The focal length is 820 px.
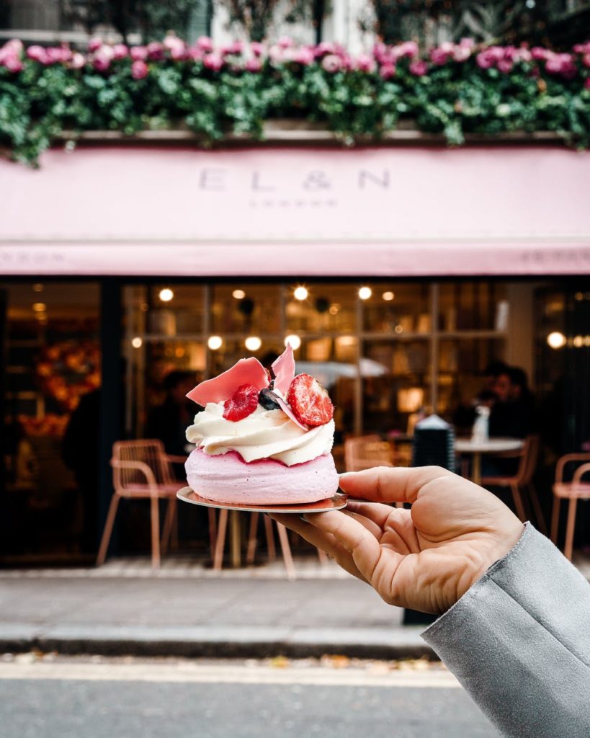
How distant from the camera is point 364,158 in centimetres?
836

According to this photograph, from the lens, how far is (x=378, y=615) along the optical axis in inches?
246

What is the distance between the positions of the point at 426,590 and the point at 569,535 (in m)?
6.94

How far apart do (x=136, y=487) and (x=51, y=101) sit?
397 centimetres

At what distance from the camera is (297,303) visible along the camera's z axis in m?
11.0

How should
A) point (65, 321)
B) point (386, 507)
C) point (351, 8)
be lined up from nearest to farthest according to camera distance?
point (386, 507)
point (351, 8)
point (65, 321)

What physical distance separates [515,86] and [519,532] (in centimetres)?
777

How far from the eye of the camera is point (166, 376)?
35.6 feet

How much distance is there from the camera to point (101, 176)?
8.29 meters

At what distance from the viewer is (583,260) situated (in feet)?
23.8

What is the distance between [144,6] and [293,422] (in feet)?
25.9

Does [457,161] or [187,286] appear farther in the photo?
[187,286]

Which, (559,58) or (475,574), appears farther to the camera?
(559,58)

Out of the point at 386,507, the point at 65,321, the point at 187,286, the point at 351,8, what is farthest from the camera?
the point at 65,321

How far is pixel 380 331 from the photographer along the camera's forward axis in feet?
37.1

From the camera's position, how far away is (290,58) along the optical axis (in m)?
8.32

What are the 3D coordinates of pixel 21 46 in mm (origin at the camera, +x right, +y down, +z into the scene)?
(-2782, -3276, 8312)

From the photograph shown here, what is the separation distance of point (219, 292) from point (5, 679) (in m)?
6.57

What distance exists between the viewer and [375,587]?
1.68 m

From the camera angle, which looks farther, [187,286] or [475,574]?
[187,286]

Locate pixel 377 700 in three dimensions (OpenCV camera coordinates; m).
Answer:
(0.48, 1.95, 4.82)

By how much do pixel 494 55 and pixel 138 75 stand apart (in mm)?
3617

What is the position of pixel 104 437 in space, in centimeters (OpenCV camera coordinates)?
(-193, 69, 826)
